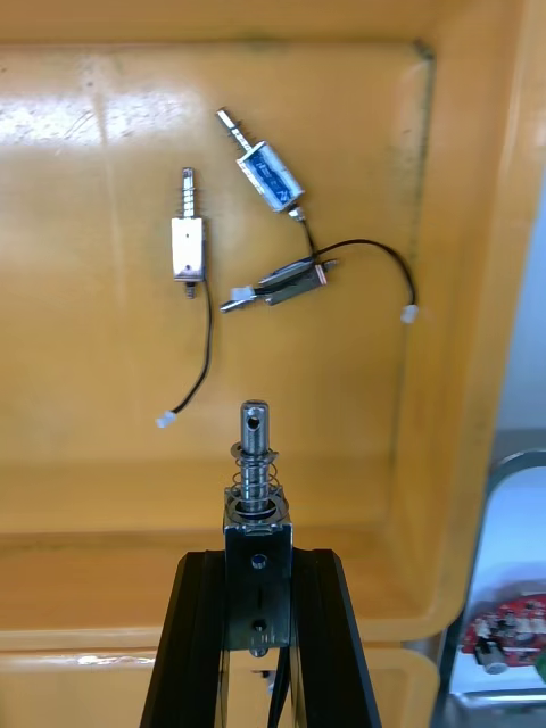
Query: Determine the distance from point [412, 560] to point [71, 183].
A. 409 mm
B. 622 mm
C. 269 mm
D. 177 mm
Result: C.
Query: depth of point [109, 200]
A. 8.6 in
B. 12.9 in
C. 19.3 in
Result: A.
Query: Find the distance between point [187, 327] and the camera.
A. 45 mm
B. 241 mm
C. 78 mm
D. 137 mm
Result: B.
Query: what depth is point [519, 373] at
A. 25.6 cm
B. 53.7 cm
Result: A.
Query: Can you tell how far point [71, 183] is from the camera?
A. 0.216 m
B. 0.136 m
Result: A.
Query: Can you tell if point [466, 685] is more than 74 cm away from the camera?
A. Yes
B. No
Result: B.
